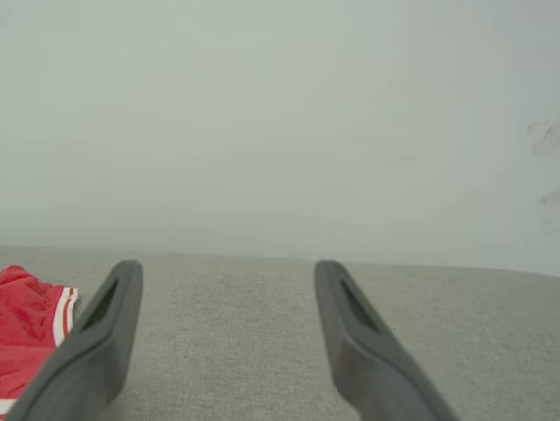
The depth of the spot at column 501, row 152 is 621 mm.
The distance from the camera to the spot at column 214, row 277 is 435 mm.
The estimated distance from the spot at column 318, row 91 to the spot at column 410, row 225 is 237 mm.
